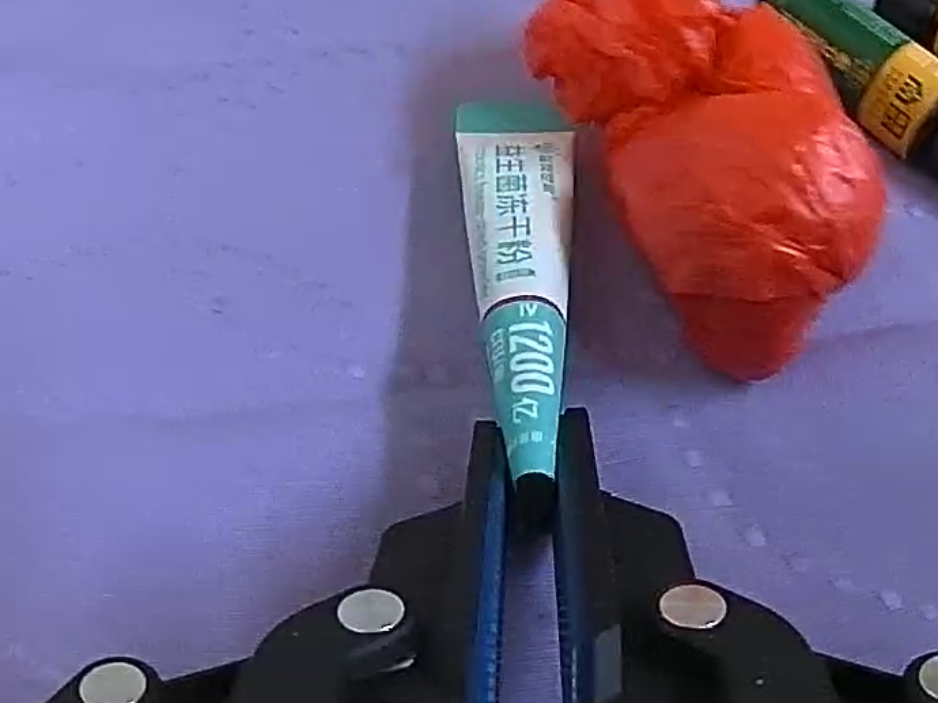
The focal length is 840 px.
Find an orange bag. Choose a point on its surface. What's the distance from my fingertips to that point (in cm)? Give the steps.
Where the fingertips would meet: pixel (525, 457), depth ≈ 13.1 cm
Orange bag: pixel (747, 189), depth ≈ 12.1 cm
Forward = object depth - fingertip depth = 12.1 - 13.1 = -1.0 cm
Right of the fingertips ≈ 3.3 cm
Down from the fingertips ≈ -4.2 cm
Distance = √(forward² + right² + down²) = √((-1.0)² + 3.3² + (-4.2)²) = 5.4 cm
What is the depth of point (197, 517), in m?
0.120
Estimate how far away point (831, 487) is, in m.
0.124
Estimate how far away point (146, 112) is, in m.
0.182
